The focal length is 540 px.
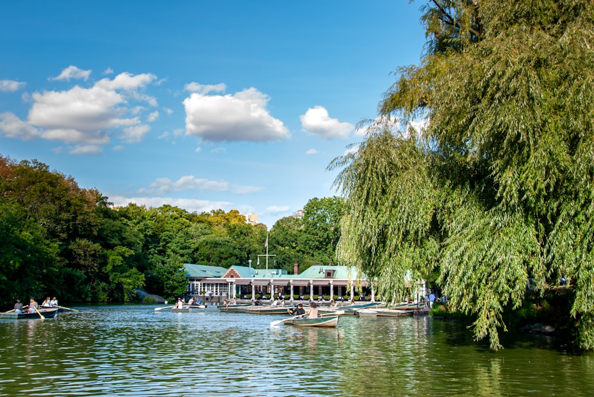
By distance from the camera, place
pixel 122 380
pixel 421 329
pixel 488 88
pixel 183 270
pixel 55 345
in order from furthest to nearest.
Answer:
1. pixel 183 270
2. pixel 421 329
3. pixel 55 345
4. pixel 488 88
5. pixel 122 380

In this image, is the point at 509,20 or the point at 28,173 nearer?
the point at 509,20

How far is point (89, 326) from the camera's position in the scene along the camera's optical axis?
2978 centimetres

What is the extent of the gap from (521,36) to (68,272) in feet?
172

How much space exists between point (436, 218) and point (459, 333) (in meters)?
9.43

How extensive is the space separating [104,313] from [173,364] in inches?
1139

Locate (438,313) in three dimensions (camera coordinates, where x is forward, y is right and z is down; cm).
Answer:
(3803, 993, 807)

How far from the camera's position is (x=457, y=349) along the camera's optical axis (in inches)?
760

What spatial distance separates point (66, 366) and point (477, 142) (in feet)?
43.9

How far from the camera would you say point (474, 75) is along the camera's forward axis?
15742mm

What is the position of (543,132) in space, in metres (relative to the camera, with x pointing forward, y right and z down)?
(14.82, 6.77, -1.81)

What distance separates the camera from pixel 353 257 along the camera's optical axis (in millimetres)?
20156

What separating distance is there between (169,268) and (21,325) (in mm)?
41942

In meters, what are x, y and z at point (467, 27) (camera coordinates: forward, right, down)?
(19.02, 5.99, -6.02)

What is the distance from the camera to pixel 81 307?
50.2 m

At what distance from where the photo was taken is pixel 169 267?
71.6m

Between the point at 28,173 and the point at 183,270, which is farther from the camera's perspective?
the point at 183,270

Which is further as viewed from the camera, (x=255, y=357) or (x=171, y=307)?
(x=171, y=307)

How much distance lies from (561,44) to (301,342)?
14435 millimetres

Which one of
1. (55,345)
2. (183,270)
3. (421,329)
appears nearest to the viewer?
(55,345)

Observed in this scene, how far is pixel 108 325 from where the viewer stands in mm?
30344

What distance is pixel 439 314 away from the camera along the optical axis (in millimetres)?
37594

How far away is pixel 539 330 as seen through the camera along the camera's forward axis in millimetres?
24047
